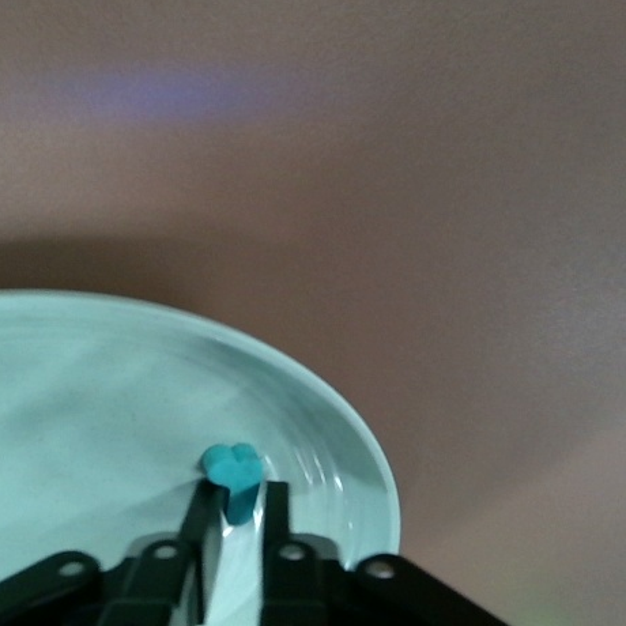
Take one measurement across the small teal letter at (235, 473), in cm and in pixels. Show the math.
True size ≈ 2.1 cm
Opposite edges: (221, 444), (254, 510)
Size in pixels = √((254 − 221)² + (510 − 444)²) = 74 px
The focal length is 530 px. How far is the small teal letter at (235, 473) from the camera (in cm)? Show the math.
Distance = focal length × true size / size in pixels = 530 × 2.1 / 74 = 15.0 cm
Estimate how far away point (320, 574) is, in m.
0.111
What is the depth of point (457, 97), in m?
0.123
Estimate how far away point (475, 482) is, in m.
0.187
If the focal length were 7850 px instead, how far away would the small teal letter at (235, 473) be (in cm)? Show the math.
Distance = focal length × true size / size in pixels = 7850 × 2.1 / 74 = 222.8 cm
